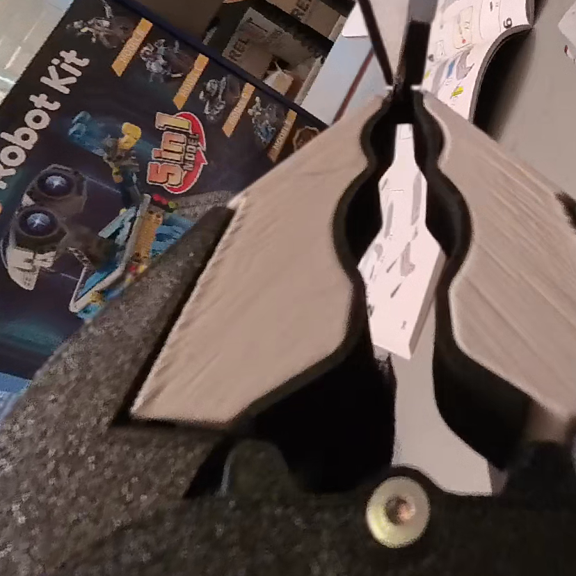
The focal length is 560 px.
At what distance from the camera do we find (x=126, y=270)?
44.0cm

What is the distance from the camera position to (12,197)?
0.41 meters

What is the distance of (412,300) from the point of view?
266 millimetres

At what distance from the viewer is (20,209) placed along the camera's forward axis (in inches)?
16.08

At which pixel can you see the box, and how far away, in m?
(42,174), 0.410 m

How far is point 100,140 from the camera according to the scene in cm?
41.9

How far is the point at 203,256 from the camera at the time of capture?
90 mm

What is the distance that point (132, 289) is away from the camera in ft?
0.29

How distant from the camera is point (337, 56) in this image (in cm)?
59.9
